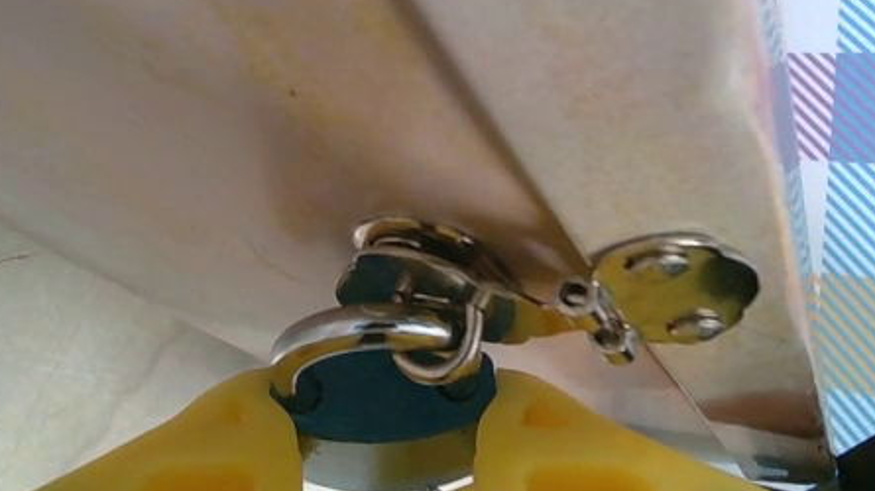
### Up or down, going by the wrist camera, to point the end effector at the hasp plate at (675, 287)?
Up.

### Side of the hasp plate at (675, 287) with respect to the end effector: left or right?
Right.

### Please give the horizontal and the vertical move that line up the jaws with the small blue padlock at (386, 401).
0.1 centimetres to the left, 1.1 centimetres up.

